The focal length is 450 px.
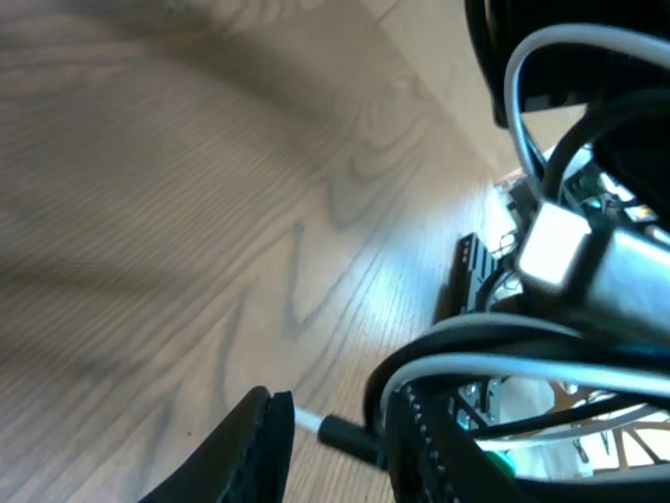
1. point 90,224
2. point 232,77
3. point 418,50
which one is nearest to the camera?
point 90,224

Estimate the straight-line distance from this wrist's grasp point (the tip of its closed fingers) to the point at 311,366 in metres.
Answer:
0.251

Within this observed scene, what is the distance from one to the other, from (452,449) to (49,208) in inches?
10.38

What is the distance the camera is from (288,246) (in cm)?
38.4

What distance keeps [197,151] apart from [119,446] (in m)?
0.223

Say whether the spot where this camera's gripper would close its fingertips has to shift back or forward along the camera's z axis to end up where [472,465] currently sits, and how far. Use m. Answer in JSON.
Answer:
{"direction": "back", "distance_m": 0.032}

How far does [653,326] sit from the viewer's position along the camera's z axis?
0.089m

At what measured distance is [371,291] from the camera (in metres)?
0.441

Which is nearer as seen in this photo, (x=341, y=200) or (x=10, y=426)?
(x=10, y=426)

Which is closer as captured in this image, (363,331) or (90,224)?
(90,224)

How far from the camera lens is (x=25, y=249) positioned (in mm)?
236

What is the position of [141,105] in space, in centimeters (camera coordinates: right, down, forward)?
(-14.6, -11.0, 34.2)

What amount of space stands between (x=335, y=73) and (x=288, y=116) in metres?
0.181

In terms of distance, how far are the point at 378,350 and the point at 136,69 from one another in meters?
0.306

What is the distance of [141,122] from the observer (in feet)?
1.096

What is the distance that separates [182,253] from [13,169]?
104mm

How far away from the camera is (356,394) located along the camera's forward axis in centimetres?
35.9

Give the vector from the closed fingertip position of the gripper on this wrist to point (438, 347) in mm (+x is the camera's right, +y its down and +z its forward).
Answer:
(25, -11, 14)

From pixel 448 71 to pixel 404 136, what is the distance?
10.86 inches

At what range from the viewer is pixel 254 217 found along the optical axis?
0.372 meters

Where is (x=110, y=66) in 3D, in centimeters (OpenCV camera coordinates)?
(-16.7, -13.8, 33.8)

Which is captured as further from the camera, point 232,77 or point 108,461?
point 232,77

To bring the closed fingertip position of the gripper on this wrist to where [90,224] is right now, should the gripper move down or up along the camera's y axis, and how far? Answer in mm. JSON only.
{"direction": "up", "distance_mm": 50}

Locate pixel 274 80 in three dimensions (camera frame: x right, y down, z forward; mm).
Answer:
(-67, -187, 497)

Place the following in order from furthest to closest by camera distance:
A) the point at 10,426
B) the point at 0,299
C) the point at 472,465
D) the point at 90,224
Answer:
the point at 90,224 > the point at 0,299 > the point at 10,426 > the point at 472,465

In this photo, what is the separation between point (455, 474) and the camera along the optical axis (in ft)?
0.208

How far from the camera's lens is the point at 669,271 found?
0.089m
